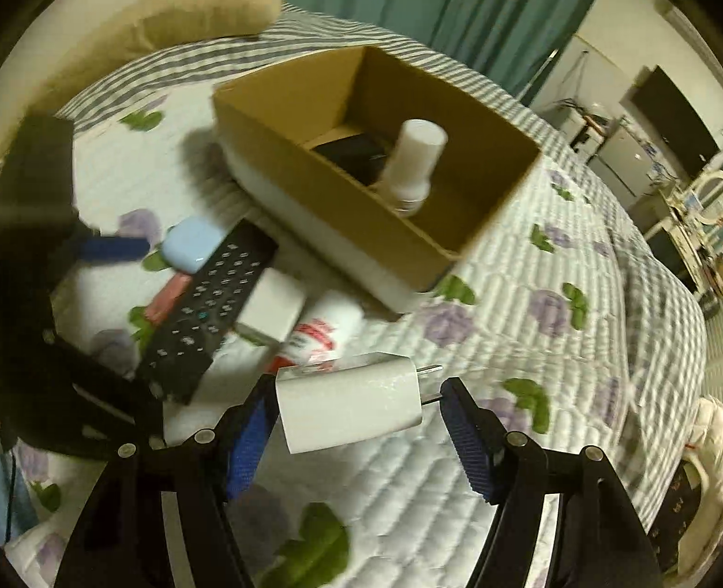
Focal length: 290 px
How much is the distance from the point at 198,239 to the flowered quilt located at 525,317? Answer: 285 mm
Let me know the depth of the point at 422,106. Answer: 254 mm
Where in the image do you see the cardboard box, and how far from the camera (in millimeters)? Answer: 375,223, 151 mm
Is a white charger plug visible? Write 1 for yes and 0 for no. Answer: 1
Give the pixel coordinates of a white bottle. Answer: 411,162
